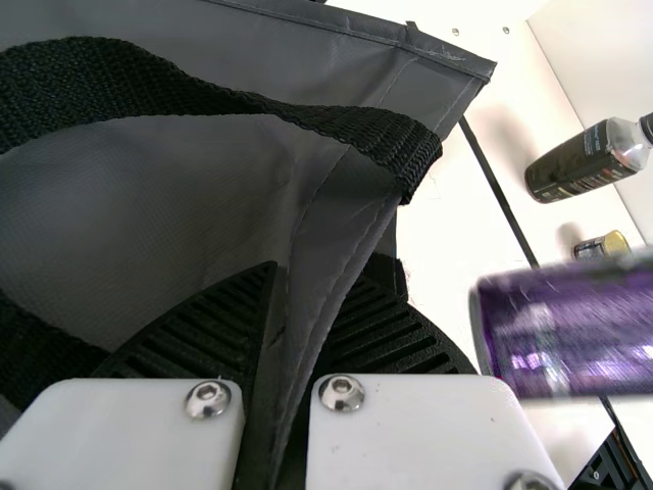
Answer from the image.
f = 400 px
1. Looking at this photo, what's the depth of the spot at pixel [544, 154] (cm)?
Roughly 54.9 cm
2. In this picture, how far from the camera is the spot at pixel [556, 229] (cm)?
Roughly 56.3 cm
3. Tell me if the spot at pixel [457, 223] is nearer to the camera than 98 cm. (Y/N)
Y
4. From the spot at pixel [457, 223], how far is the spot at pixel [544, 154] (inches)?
Roughly 7.5 in
